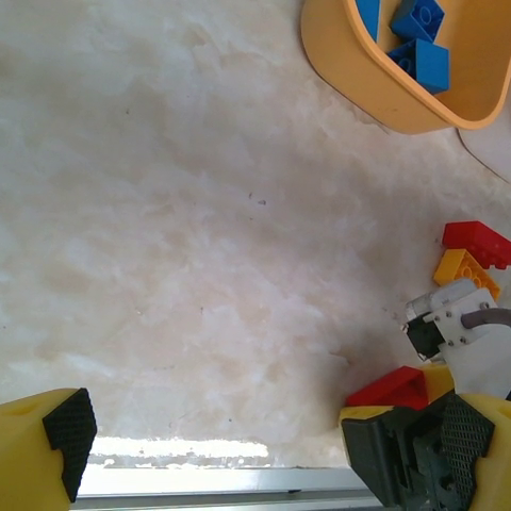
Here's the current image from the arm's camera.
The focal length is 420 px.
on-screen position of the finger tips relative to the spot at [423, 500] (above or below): above
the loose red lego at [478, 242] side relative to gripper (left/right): right
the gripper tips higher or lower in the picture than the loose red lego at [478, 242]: lower
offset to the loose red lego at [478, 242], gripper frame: right: 0.175 m, down: 0.068 m and forward: 0.251 m
